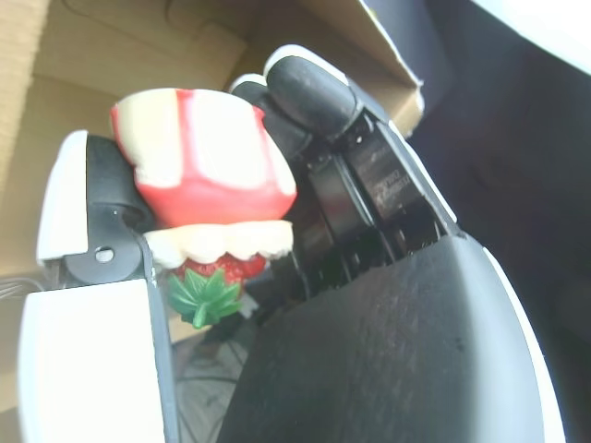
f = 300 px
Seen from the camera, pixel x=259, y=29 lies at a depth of 278 millimeters.
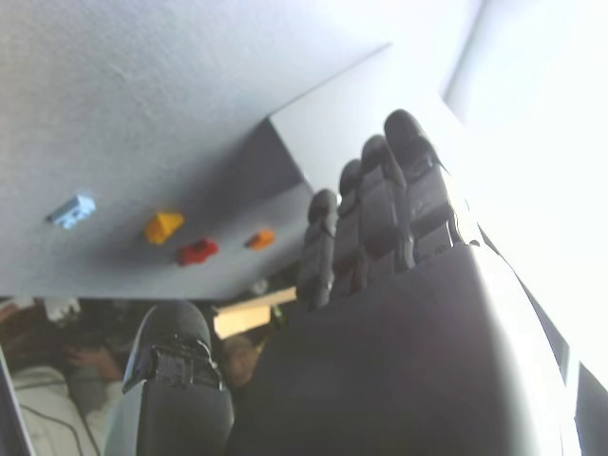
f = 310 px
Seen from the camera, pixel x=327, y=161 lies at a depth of 282 millimeters.
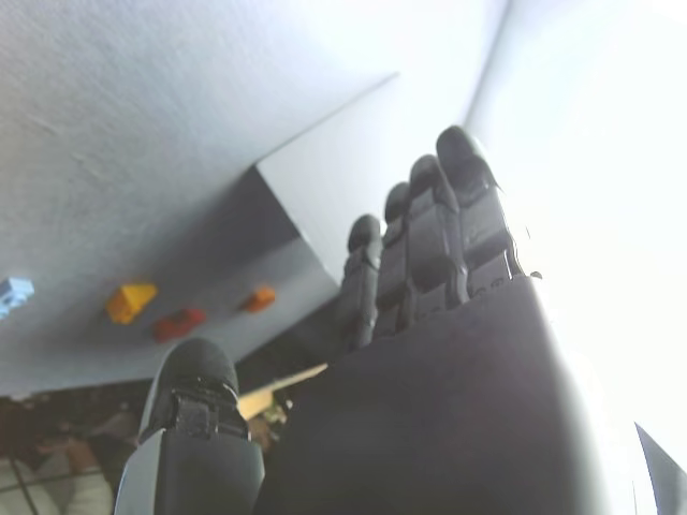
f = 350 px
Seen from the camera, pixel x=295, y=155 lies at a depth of 275 millimeters.
